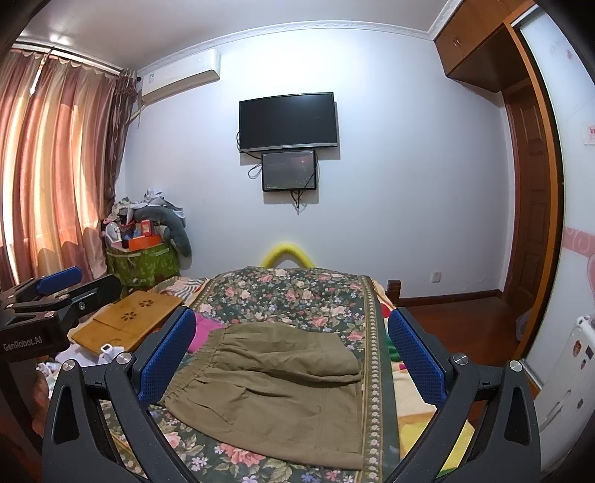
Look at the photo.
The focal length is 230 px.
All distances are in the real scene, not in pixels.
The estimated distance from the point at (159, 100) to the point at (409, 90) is 227 centimetres.
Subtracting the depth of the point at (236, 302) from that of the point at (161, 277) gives 41 centimetres.
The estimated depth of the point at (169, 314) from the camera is 86 centimetres.
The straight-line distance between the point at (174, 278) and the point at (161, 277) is 12 centimetres.
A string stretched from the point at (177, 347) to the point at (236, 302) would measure 85 centimetres.
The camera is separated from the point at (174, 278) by 129 centimetres.
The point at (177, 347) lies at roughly 9 centimetres from the camera.
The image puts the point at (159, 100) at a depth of 163 centimetres.
